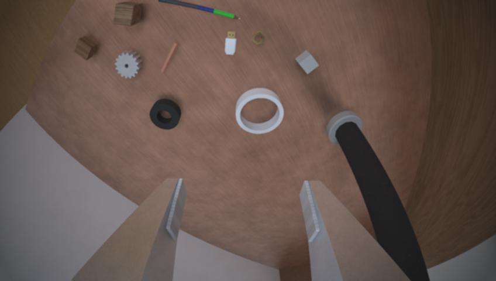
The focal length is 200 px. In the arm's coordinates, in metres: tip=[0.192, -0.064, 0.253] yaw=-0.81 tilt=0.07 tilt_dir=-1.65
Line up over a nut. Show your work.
Nut: pixel (259, 41)
Spot straight below the gripper: (238, 44)
Gap right in the image ≈ 0.035 m
Gap up in the image ≈ 0.008 m
Image right, in the arm's axes = (cos(yaw), sin(yaw)) = (cos(-0.81), sin(-0.81)) = (0.689, -0.724)
Image up, in the arm's axes = (-sin(yaw), cos(yaw)) = (0.724, 0.689)
Move = gap right * image right + gap up * image up = 0.035 * (0.689, -0.724) + 0.008 * (0.724, 0.689) = (0.030, -0.020) m
Goal = tip + move = (0.192, -0.064) + (0.030, -0.020) = (0.222, -0.084) m
Length of the move = sqrt(0.030^2 + (-0.020)^2) = 0.036 m
Lined up before moving (within 0.02 m)? 0.036 >= 0.02, so no
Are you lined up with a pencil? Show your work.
Pencil: pixel (200, 8)
Spot straight below the gripper: (238, 44)
Gap right in the image ≈ -0.060 m
Gap up in the image ≈ 0.065 m
Image right, in the arm's axes = (cos(yaw), sin(yaw)) = (cos(-0.81), sin(-0.81)) = (0.689, -0.724)
Image up, in the arm's axes = (-sin(yaw), cos(yaw)) = (0.724, 0.689)
Move = gap right * image right + gap up * image up = -0.060 * (0.689, -0.724) + 0.065 * (0.724, 0.689) = (0.006, 0.088) m
Goal = tip + move = (0.192, -0.064) + (0.006, 0.088) = (0.198, 0.024) m
Length of the move = sqrt(0.006^2 + 0.088^2) = 0.088 m
Lined up (within 0.02 m)? 0.088 >= 0.02, so no
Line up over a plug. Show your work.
Plug: pixel (230, 43)
Spot straight below the gripper: (238, 44)
Gap right in the image ≈ -0.013 m
Gap up in the image ≈ 0.004 m
Image right, in the arm's axes = (cos(yaw), sin(yaw)) = (cos(-0.81), sin(-0.81)) = (0.689, -0.724)
Image up, in the arm's axes = (-sin(yaw), cos(yaw)) = (0.724, 0.689)
Move = gap right * image right + gap up * image up = -0.013 * (0.689, -0.724) + 0.004 * (0.724, 0.689) = (-0.006, 0.012) m
Goal = tip + move = (0.192, -0.064) + (-0.006, 0.012) = (0.186, -0.052) m
Length of the move = sqrt((-0.006)^2 + 0.012^2) = 0.013 m
Lined up before moving (within 0.02 m)? 0.013 < 0.02, so yes
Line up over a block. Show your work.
Block: pixel (307, 61)
Spot straight below the gripper: (238, 44)
Gap right in the image ≈ 0.114 m
Gap up in the image ≈ -0.018 m
Image right, in the arm's axes = (cos(yaw), sin(yaw)) = (cos(-0.81), sin(-0.81)) = (0.689, -0.724)
Image up, in the arm's axes = (-sin(yaw), cos(yaw)) = (0.724, 0.689)
Move = gap right * image right + gap up * image up = 0.114 * (0.689, -0.724) + (-0.018) * (0.724, 0.689) = (0.066, -0.095) m
Goal = tip + move = (0.192, -0.064) + (0.066, -0.095) = (0.258, -0.159) m
Length of the move = sqrt(0.066^2 + (-0.095)^2) = 0.116 m
Lined up before moving (within 0.02 m)? 0.116 >= 0.02, so no
